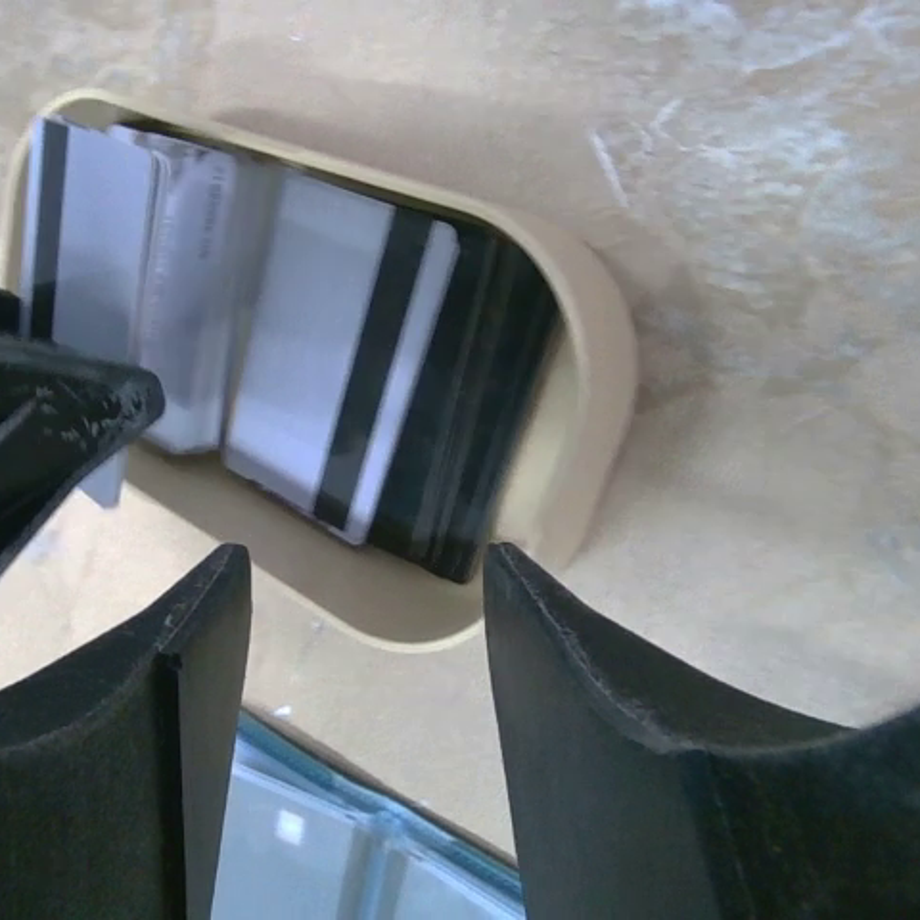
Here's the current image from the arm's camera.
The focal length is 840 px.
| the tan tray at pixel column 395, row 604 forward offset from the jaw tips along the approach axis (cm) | 2.3 |
